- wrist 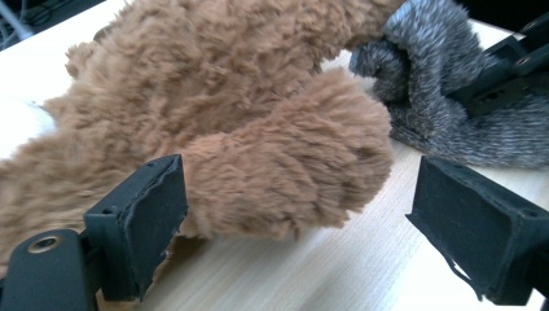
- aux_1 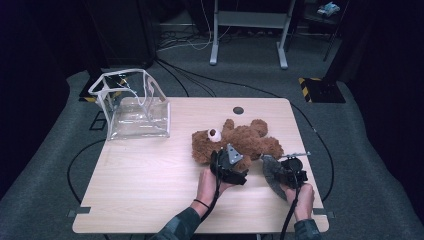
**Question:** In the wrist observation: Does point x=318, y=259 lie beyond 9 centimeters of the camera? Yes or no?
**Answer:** yes

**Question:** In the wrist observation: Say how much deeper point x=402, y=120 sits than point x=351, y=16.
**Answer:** by 3.9 centimeters

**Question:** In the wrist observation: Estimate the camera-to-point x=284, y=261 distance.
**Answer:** The camera is 17.4 centimeters from point x=284, y=261.

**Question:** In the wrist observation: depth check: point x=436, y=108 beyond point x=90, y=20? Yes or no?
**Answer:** no

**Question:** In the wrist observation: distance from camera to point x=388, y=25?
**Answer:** Close to 17.5 centimeters.

